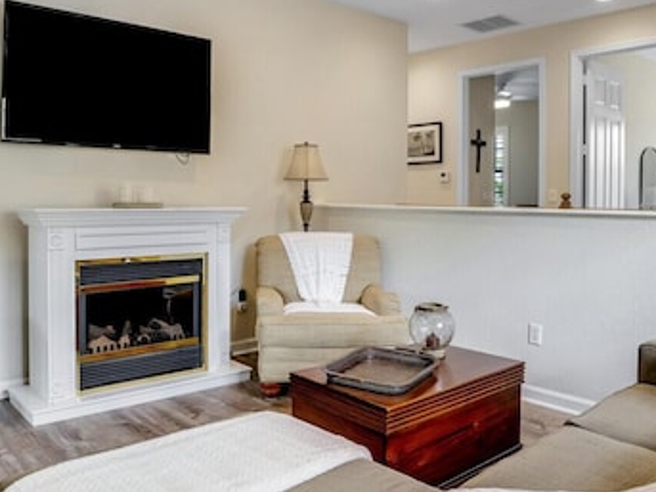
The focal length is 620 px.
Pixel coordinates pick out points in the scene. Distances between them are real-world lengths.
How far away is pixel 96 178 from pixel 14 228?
582 millimetres

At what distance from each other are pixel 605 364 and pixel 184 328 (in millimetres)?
2312

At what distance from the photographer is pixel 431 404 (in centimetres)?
230

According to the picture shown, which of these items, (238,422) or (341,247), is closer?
(238,422)

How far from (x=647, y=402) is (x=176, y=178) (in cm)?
288

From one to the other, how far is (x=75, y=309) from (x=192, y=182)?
1.29 metres

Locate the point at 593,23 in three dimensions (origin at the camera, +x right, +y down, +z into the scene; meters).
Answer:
(2.30, -1.96, 5.61)

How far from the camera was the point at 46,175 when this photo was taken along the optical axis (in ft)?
11.2

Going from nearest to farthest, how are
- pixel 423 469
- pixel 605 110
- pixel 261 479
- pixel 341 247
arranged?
pixel 261 479, pixel 423 469, pixel 341 247, pixel 605 110

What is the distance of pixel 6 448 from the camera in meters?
2.73

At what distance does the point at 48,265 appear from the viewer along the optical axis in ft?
10.1

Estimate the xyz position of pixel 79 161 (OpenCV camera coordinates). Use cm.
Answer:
(-151, -51, 356)

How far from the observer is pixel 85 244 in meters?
3.20

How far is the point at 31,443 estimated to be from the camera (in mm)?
2809

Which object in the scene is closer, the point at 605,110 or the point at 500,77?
the point at 605,110

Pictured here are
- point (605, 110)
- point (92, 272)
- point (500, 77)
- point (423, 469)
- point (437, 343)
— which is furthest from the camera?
point (500, 77)

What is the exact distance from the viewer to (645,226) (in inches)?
130

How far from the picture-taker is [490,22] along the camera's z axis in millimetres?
5730

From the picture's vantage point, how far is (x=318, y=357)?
11.5ft

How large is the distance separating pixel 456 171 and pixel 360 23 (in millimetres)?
2095

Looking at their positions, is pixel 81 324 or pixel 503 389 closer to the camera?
pixel 503 389

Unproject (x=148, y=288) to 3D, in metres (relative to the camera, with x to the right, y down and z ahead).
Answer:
(-1.06, 0.24, 3.54)

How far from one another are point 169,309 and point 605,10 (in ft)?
14.6
